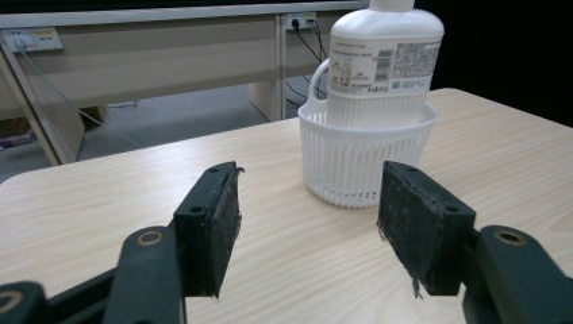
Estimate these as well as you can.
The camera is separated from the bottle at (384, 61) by 25 centimeters.
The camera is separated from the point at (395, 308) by 22 centimeters.
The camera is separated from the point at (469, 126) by 49 centimeters.
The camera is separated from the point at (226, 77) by 156 centimeters.
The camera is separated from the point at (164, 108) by 214 centimeters.
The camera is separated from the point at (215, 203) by 8 centimeters.
